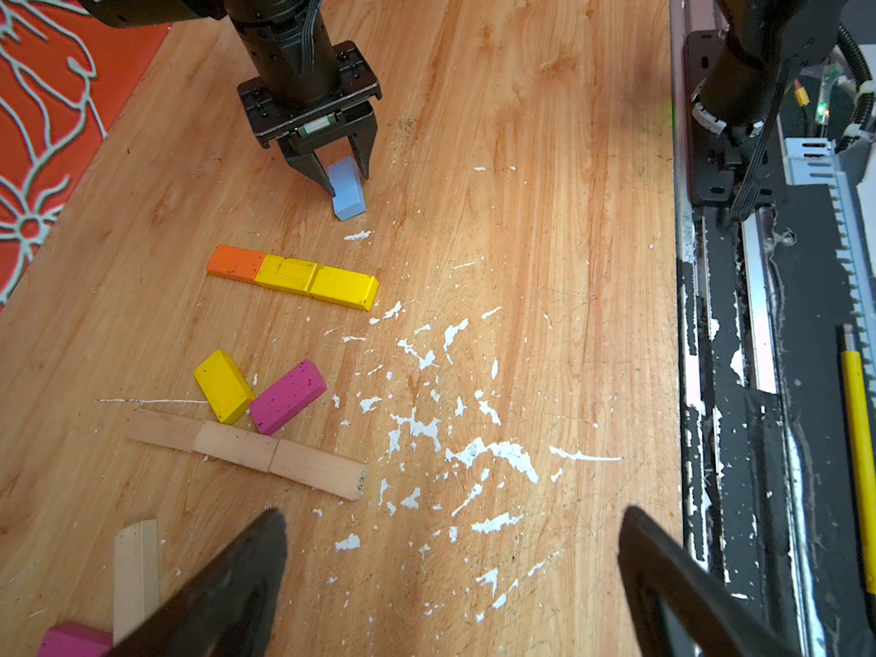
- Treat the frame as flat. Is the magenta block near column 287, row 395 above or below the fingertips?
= above
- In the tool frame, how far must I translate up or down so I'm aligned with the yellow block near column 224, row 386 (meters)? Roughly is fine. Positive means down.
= 0.11
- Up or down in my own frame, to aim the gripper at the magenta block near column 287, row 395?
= down
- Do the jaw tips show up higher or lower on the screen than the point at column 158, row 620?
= higher
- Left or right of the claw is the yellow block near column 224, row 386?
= left
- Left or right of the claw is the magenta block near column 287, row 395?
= left
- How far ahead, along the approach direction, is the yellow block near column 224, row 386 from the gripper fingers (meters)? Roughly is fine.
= 0.20
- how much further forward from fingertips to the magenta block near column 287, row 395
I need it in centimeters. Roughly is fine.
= 19
